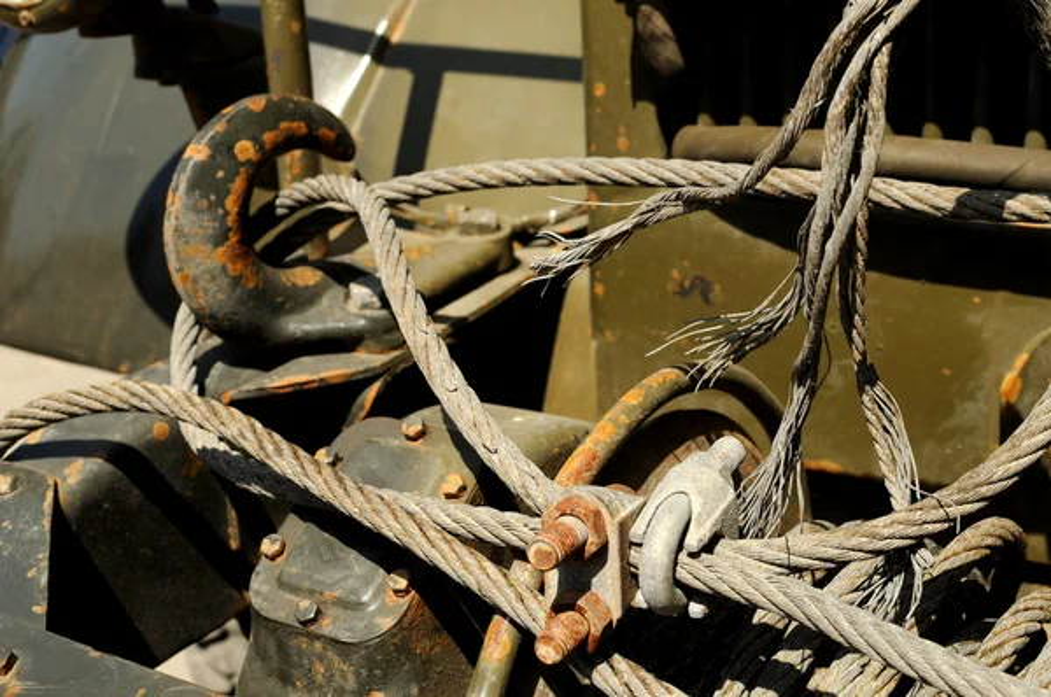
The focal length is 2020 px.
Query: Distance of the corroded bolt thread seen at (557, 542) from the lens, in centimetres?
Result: 83.7 cm
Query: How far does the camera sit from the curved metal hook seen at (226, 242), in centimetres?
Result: 110.2 cm
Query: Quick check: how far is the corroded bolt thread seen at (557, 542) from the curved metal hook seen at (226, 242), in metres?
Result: 0.347 m
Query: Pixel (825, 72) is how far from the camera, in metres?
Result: 0.854 m
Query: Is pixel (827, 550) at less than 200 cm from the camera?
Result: yes
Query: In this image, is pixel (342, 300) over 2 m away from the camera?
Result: no
